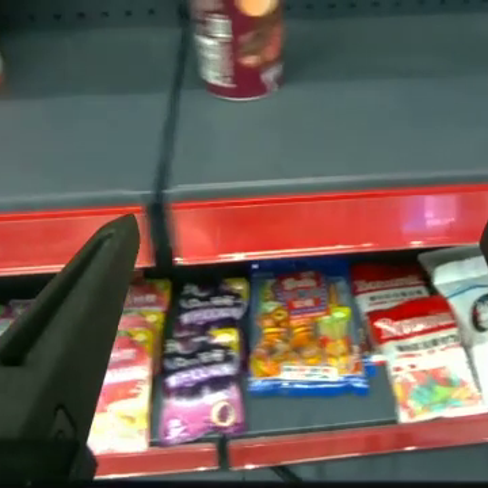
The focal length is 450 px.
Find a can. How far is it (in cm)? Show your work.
Position in the image: (236, 25)
Edges: (195, 50), (281, 50)
Span in pixels = 281 − 195 = 86 px
Actual span ≈ 6.8 cm
Depth = focal length × actual span / span in pixels = 450 × 6.8 / 86 = 35.6 cm
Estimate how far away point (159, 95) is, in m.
0.373
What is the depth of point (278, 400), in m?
0.607
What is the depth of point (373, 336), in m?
0.651
